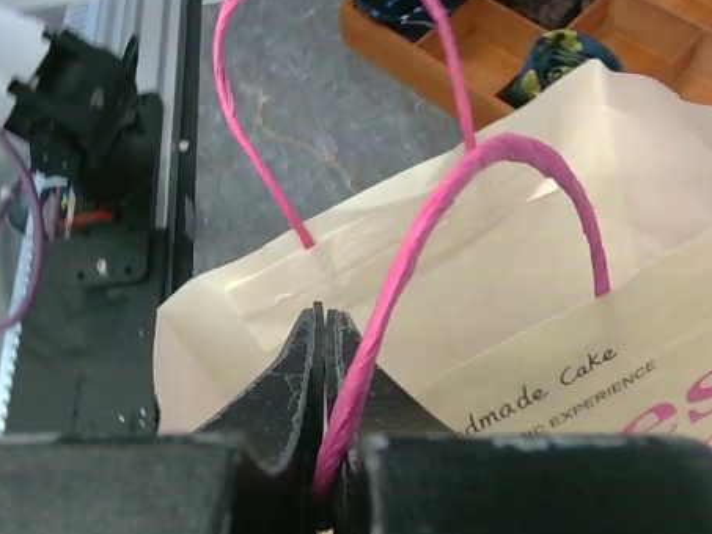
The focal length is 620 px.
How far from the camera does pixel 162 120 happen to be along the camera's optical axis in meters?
0.562

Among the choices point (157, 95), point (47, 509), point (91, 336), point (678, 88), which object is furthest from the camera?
point (157, 95)

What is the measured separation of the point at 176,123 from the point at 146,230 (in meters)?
0.122

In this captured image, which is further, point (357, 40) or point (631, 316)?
point (357, 40)

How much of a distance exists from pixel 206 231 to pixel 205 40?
22.8 centimetres

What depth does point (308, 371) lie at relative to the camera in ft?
0.349

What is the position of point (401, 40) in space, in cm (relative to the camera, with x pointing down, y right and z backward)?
(-19.5, 3.9, -52.1)

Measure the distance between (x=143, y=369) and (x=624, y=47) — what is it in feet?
1.636

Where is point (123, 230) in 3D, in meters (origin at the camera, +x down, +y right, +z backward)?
(-0.031, -0.194, -0.506)

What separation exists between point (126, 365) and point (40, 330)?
8.3 cm

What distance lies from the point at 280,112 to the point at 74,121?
0.201 metres

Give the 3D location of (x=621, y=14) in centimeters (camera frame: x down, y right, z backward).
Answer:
(-22.6, 23.7, -54.6)

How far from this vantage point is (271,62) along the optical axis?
590mm

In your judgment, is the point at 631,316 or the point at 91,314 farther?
the point at 91,314

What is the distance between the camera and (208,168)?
54.0 cm

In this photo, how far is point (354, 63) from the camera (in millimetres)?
579

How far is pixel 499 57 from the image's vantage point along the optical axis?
1.847ft

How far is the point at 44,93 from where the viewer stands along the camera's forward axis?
0.398m

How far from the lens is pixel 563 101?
9.38 inches

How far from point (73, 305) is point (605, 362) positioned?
1.439ft

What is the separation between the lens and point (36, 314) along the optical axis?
488 mm

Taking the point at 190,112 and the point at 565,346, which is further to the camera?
the point at 190,112

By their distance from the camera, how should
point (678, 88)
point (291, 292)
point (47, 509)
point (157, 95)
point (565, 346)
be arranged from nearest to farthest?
1. point (47, 509)
2. point (565, 346)
3. point (291, 292)
4. point (678, 88)
5. point (157, 95)
